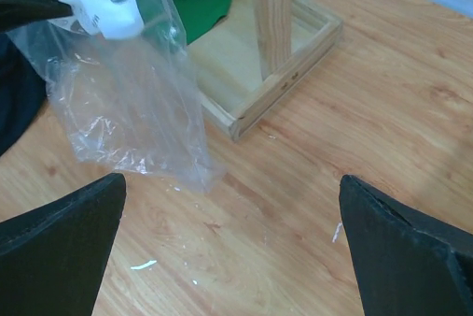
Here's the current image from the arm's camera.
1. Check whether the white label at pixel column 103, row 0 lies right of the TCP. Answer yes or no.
No
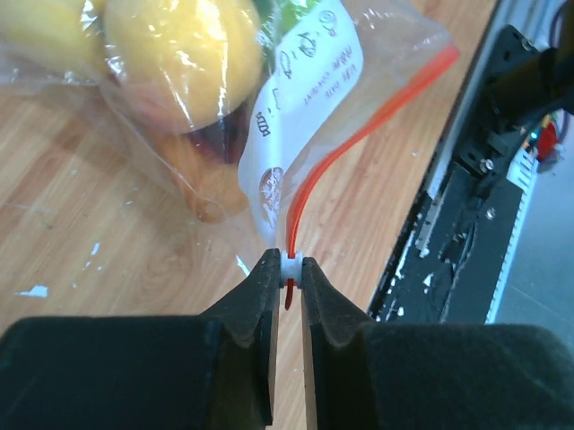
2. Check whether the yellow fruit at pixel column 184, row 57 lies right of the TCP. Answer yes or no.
No
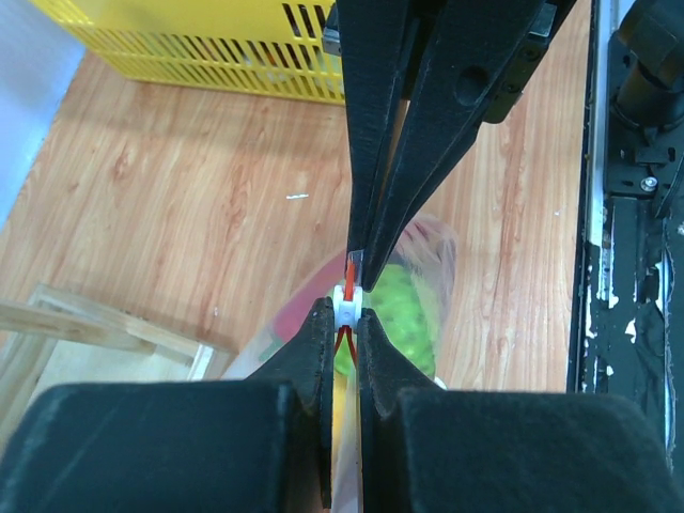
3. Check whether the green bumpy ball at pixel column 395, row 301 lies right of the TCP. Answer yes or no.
Yes
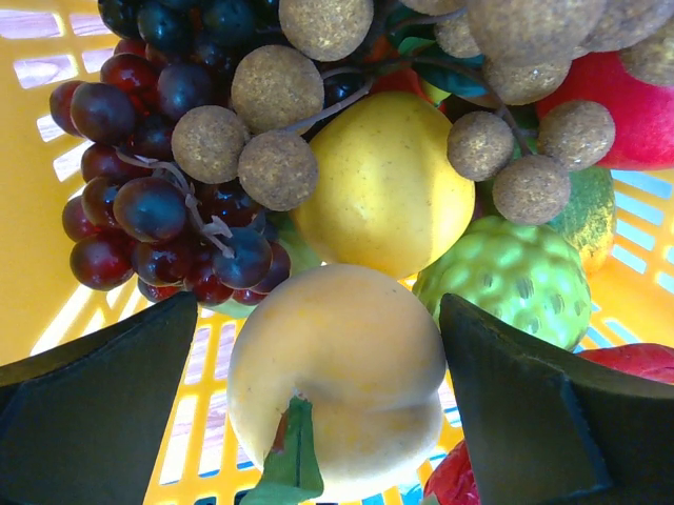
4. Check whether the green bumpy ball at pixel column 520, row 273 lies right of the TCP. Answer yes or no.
Yes
